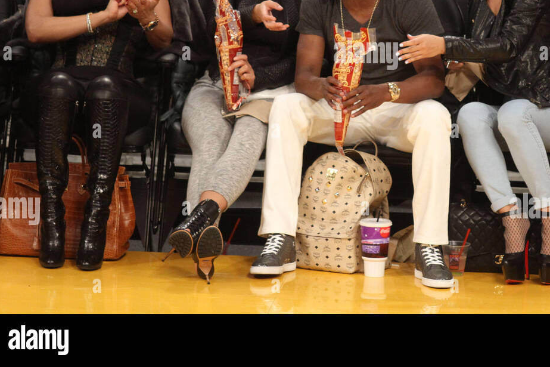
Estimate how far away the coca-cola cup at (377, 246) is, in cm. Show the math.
Edges: (376, 217), (371, 277)
Physical size ≈ 22.1 cm
Apparent size = √((376 − 371)² + (277 − 217)²) = 60 px
Focal length ≈ 1870 px
Distance from the camera = focal length × physical size ÷ apparent size = 1870 × 22.1 ÷ 60 = 688.8 cm
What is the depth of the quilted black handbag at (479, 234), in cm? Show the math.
Edges: (477, 202), (477, 272)
Physical size ≈ 26.9 cm
Apparent size = 272 − 202 = 70 px
Distance from the camera = focal length × physical size ÷ apparent size = 1870 × 26.9 ÷ 70 = 718.6 cm
